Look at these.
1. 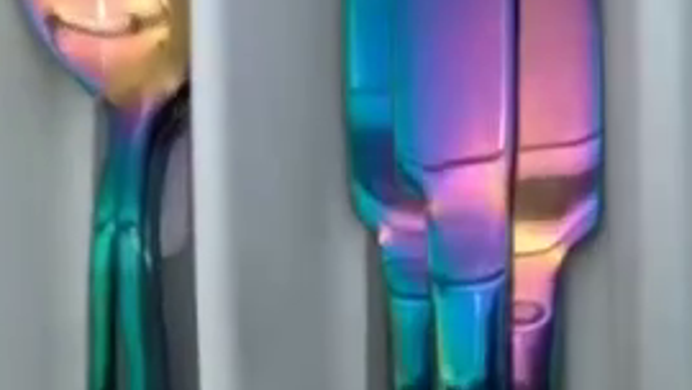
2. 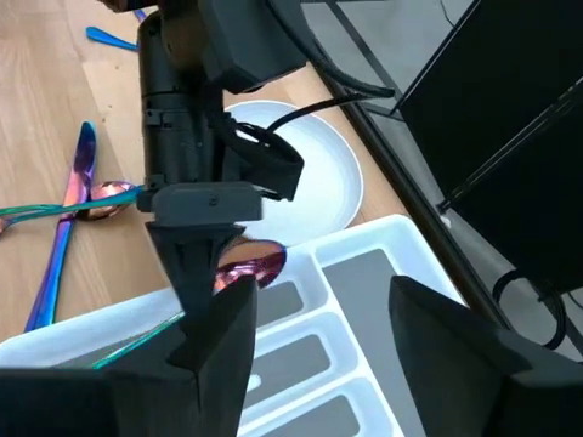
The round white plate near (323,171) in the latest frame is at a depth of 18.7 inches.
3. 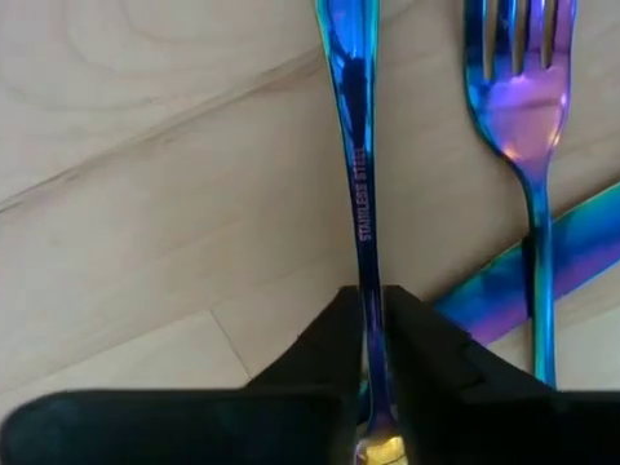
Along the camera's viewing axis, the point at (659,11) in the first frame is 5.3 inches out.
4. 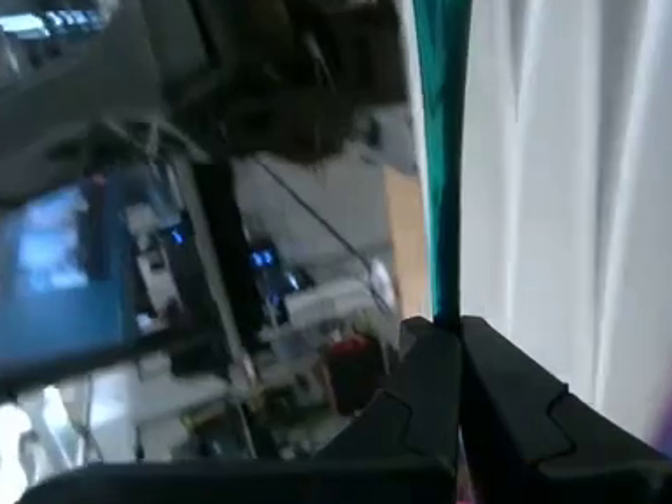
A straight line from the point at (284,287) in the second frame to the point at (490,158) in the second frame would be 52.0 inches long.
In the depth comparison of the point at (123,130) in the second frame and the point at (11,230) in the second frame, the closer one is the point at (11,230) in the second frame.
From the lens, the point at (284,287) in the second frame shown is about 15.5 inches away.
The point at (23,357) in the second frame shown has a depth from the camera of 10.9 inches.
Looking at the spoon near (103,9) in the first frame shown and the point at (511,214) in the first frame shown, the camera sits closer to the point at (511,214) in the first frame shown.
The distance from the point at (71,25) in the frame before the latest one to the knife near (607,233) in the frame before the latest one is 5.6 inches.
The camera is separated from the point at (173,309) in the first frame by 5.9 inches.
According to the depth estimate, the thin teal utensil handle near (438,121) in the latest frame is 3.5 inches from the camera.
